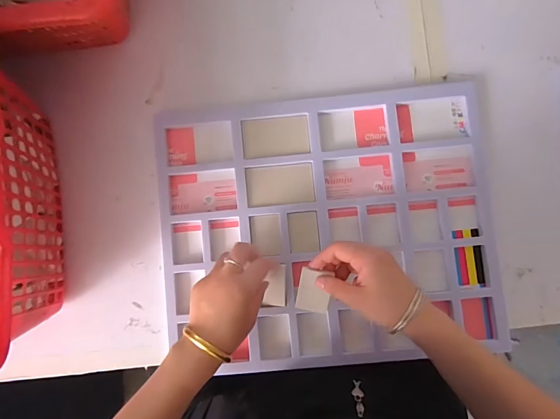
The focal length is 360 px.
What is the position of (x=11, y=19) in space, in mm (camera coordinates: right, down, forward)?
(-268, -189, 356)

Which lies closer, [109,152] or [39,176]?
[39,176]

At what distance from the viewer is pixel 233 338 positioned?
0.375 metres

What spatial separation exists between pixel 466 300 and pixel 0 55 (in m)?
0.686

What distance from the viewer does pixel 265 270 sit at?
1.302ft

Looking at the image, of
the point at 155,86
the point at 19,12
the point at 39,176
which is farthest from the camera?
the point at 155,86

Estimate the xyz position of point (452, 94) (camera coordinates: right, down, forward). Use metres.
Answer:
(0.230, -0.152, 0.486)

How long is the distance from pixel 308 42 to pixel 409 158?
0.697ft

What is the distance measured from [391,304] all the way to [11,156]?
428 mm

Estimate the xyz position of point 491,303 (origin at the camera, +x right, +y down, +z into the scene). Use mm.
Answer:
(265, 118, 450)

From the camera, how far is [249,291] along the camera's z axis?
38.3 centimetres

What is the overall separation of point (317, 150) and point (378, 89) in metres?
0.128

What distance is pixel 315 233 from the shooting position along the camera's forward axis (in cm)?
46.7

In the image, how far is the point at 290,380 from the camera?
441 millimetres

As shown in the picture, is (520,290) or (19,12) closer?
(19,12)

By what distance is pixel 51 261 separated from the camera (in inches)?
17.25

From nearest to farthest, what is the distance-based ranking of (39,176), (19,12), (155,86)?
(19,12)
(39,176)
(155,86)

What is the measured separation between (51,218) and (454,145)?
1.742 feet

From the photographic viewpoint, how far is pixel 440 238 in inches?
18.32

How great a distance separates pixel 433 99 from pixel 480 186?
0.132m

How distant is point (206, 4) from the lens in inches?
20.00

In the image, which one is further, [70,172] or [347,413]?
[70,172]

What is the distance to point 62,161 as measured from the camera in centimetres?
49.8
